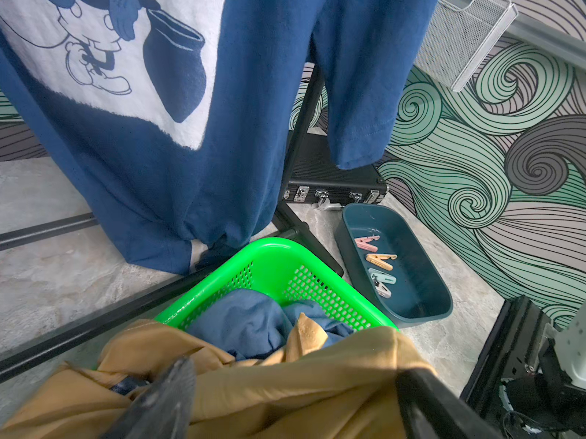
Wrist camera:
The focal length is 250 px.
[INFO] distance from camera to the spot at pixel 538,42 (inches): 19.5
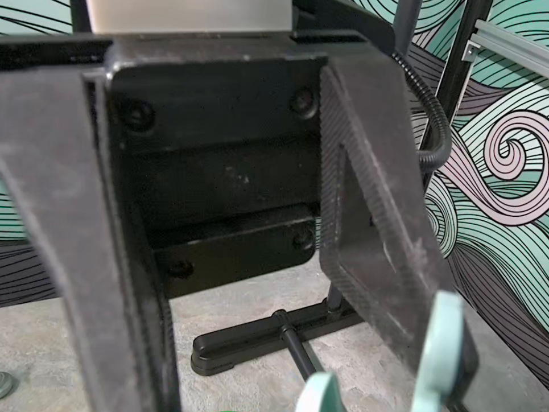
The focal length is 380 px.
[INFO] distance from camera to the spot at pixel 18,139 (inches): 3.3
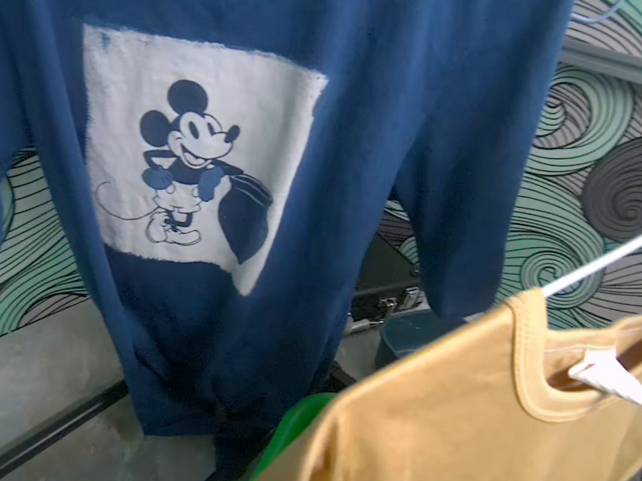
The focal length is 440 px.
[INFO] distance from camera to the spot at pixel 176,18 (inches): 11.5
